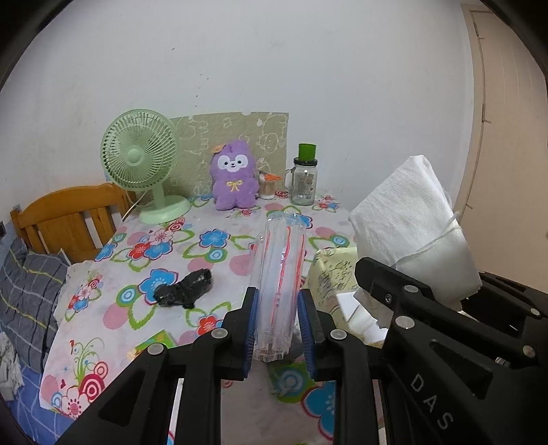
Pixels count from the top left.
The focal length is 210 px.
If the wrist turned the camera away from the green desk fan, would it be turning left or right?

right

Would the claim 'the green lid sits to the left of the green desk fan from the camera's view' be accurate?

no

